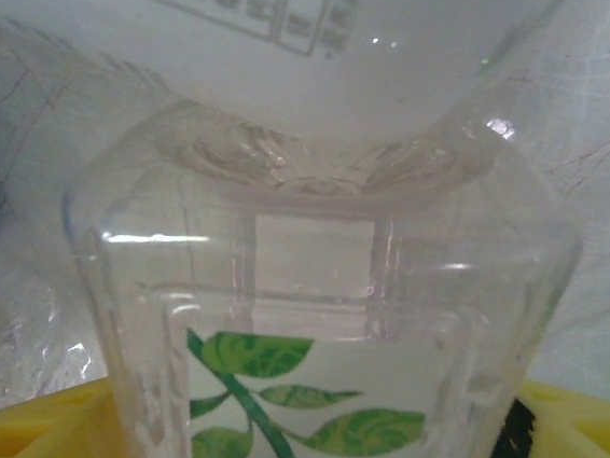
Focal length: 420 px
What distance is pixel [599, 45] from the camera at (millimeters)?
about 92 millimeters

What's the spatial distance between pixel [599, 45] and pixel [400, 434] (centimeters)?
about 9.2 centimeters

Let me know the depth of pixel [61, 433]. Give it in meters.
about 0.065 meters

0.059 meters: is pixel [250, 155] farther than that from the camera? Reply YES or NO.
YES

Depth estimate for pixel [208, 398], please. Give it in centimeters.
about 6.0 centimeters

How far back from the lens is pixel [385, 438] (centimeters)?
about 6.1 centimeters

